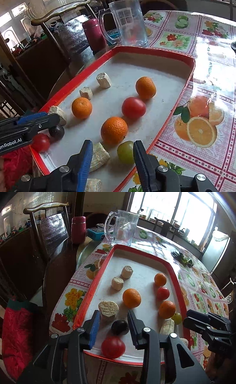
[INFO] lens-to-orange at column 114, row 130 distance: 15.3 cm
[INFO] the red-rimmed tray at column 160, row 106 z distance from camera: 19.9 cm
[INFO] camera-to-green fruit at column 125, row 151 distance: 13.9 cm
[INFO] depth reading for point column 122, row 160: 13.8 cm
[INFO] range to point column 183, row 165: 12.7 cm
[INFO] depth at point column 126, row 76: 27.6 cm
